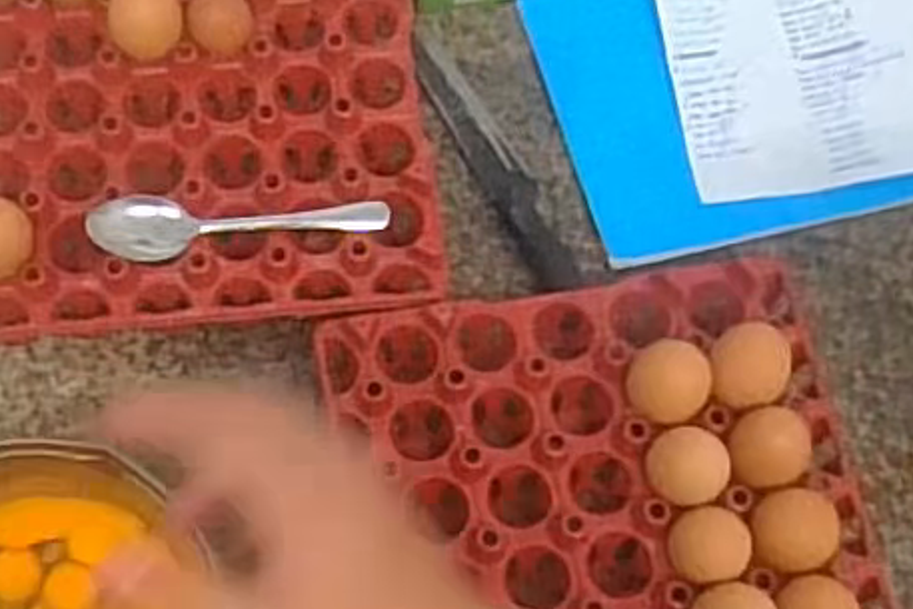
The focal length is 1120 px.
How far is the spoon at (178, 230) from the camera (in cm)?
65.5
